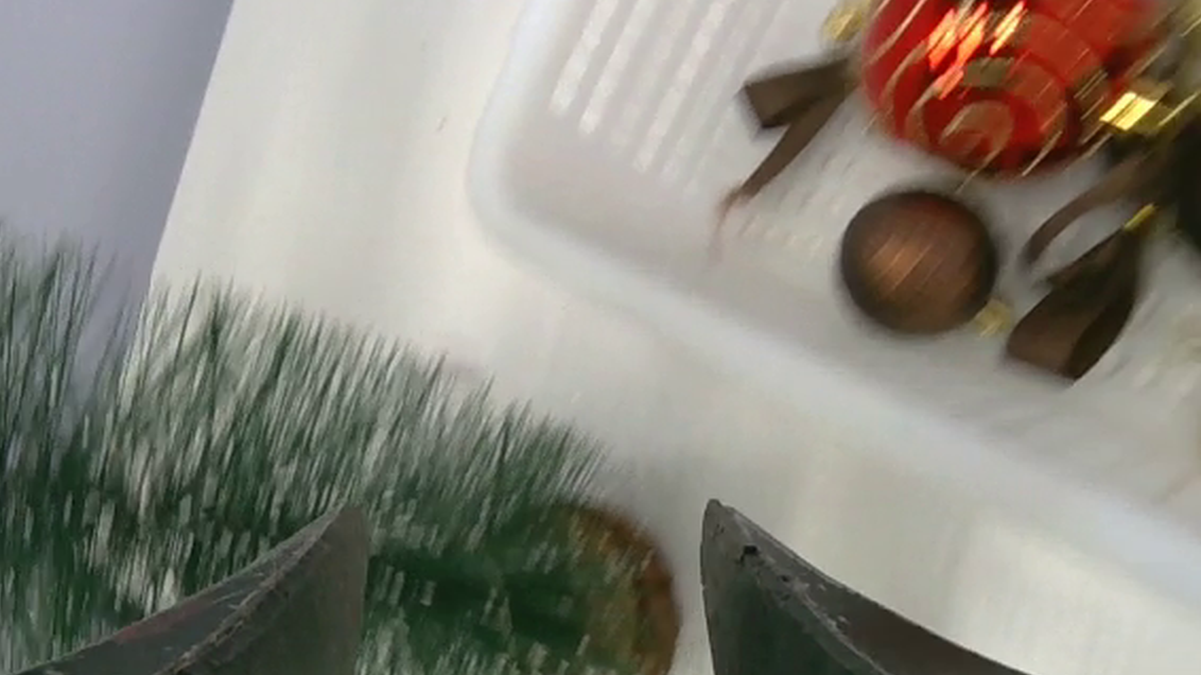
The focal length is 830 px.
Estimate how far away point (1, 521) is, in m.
0.187
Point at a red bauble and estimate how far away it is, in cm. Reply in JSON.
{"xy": [1015, 18], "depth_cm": 21.0}
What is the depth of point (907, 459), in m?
0.177
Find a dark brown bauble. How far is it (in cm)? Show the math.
Location: (917, 255)
Edges: (841, 262), (998, 262)
Size in the image = 998 − 841 = 157 px
Physical size ≈ 4.4 cm
Depth = focal length × physical size ÷ size in the image = 830 × 4.4 ÷ 157 = 23.3 cm
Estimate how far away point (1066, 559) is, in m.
0.244
